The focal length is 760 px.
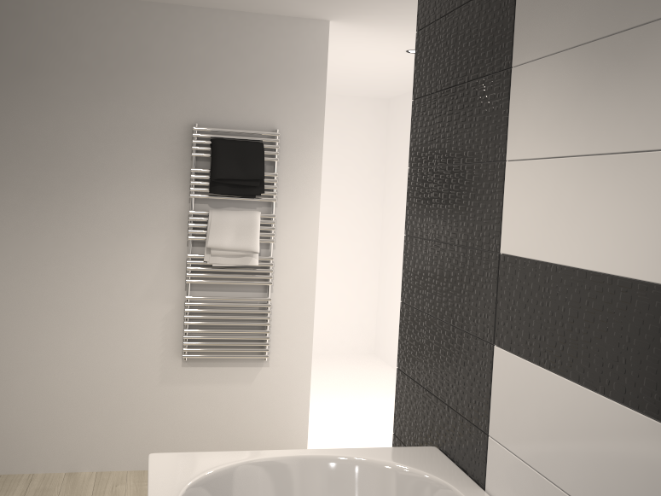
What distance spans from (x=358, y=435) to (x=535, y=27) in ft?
11.2

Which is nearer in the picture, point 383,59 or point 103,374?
point 103,374

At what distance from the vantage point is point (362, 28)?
14.3ft

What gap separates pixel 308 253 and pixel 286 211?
27 cm

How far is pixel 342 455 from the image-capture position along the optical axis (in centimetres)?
259

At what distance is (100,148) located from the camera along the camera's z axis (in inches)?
156

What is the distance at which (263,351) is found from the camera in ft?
13.8

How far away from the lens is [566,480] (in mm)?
1903

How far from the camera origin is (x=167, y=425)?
4.17 metres

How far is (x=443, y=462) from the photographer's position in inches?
101

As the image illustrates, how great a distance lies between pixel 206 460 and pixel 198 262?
1.77 meters

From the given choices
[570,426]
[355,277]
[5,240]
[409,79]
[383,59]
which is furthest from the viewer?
[355,277]

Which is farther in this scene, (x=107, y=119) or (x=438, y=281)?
(x=107, y=119)

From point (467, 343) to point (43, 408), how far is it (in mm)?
2539

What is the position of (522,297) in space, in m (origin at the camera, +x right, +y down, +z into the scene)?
(0.54, 0.14, 2.15)

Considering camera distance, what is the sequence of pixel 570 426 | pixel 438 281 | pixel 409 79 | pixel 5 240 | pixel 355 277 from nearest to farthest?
pixel 570 426
pixel 438 281
pixel 5 240
pixel 409 79
pixel 355 277

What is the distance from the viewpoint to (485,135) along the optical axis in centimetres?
242

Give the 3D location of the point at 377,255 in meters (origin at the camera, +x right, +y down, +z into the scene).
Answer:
(0.47, 0.08, 7.51)

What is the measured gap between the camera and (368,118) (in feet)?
24.2

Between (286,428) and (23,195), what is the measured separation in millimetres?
1914

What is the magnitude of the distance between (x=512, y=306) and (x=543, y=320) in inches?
7.3

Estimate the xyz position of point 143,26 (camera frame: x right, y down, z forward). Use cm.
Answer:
(-99, -117, 397)
